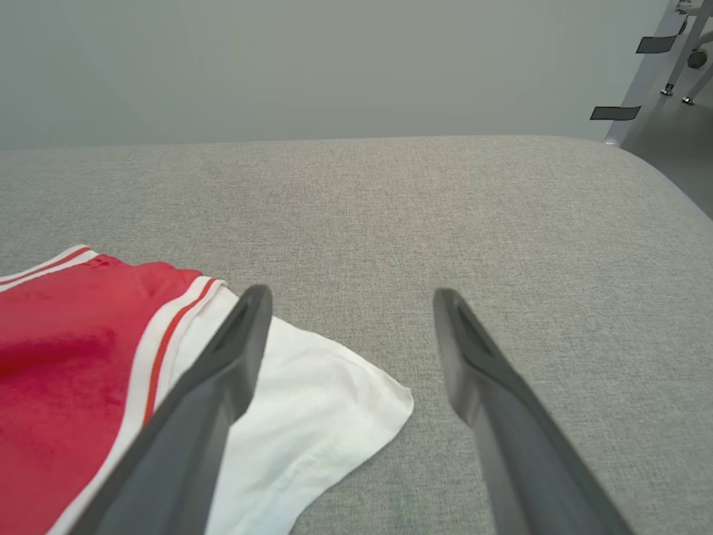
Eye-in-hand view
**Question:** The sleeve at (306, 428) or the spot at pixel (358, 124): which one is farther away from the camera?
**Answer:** The spot at pixel (358, 124), by depth.

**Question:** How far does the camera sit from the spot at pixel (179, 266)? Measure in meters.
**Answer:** Approximately 0.245 m.

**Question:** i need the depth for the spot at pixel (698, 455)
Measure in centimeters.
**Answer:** 18.3 cm.

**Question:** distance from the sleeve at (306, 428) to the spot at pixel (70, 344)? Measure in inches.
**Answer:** About 4.6 in.

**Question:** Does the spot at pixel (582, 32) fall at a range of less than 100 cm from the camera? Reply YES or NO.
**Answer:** YES

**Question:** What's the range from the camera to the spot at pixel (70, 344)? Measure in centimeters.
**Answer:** Somewhere near 18.2 cm.

